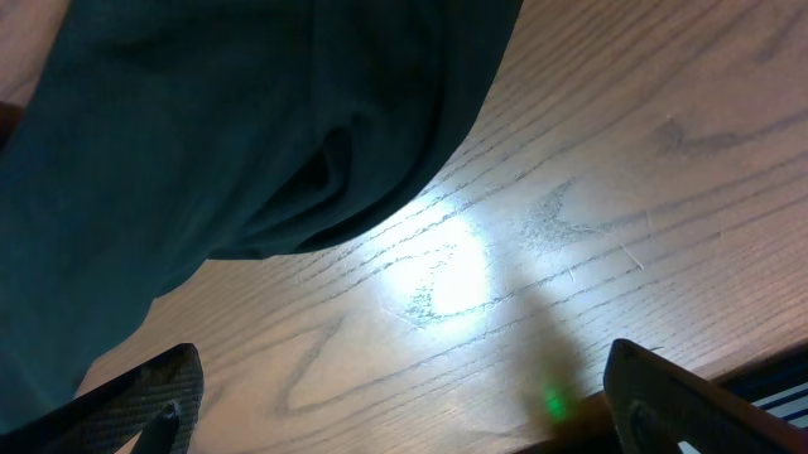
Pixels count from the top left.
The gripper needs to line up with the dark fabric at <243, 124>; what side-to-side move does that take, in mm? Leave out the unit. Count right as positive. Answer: -78
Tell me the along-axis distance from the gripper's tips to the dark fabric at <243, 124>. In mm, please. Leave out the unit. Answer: 130
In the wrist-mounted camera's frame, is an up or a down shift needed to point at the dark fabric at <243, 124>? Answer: up
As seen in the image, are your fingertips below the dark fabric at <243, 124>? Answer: yes
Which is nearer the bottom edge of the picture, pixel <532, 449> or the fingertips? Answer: pixel <532, 449>
